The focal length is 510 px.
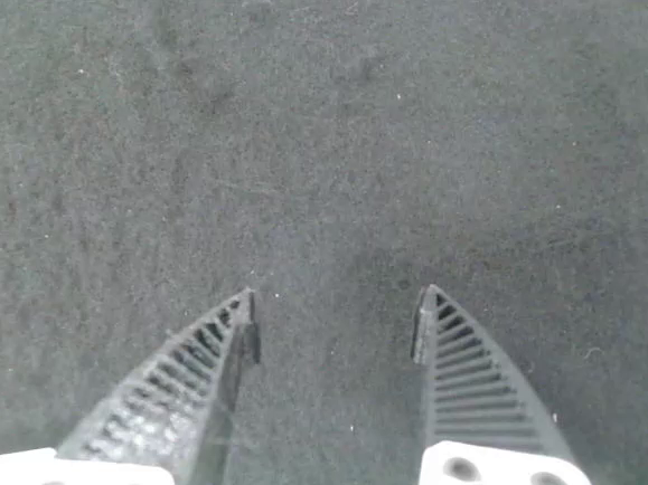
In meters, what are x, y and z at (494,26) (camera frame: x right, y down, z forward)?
(0.063, -0.080, 0.190)

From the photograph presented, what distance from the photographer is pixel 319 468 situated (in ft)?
0.516

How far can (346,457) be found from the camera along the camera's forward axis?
0.158m

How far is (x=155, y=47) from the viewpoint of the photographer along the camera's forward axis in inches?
7.94

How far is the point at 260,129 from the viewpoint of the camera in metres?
0.188

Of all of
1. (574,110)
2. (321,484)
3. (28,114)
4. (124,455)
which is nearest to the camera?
(124,455)

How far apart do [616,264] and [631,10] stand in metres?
0.095

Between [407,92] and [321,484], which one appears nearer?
[321,484]

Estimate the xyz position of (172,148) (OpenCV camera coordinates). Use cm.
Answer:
(-5.7, -3.6, 19.0)

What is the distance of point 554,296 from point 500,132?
5.9 centimetres

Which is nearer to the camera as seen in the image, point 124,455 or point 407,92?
point 124,455

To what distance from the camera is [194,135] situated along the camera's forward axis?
19.0 centimetres

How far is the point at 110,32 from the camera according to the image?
20.5 centimetres

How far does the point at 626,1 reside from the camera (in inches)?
7.37

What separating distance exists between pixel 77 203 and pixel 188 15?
8.8 cm

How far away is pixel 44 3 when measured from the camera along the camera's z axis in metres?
0.213

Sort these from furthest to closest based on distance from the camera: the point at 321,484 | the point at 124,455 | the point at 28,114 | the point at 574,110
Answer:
the point at 28,114
the point at 574,110
the point at 321,484
the point at 124,455

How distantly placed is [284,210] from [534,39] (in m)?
0.110

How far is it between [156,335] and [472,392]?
0.114m

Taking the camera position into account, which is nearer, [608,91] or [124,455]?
[124,455]

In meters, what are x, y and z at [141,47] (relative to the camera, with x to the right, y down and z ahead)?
(-0.073, -0.078, 0.202)

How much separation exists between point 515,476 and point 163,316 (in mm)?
129

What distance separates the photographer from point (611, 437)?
0.500ft
